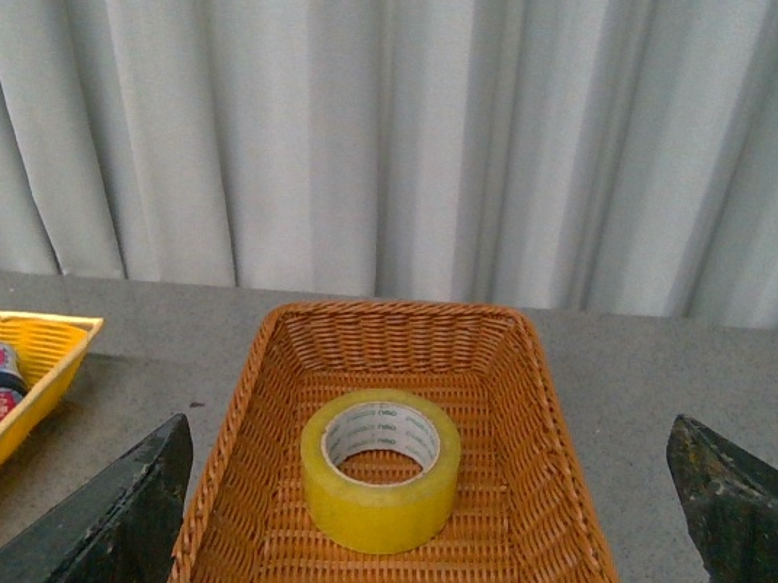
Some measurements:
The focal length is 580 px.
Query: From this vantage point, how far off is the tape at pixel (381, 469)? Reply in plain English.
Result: The tape at pixel (381, 469) has a depth from the camera of 454 millimeters.
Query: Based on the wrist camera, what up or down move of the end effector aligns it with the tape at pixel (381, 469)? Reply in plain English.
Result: In the end effector frame, the vertical misalignment between the approach axis and the tape at pixel (381, 469) is 273 millimeters down.
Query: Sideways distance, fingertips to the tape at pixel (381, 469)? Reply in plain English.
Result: In the left-right direction, the tape at pixel (381, 469) is displaced from the claw by 1 millimeter to the left.
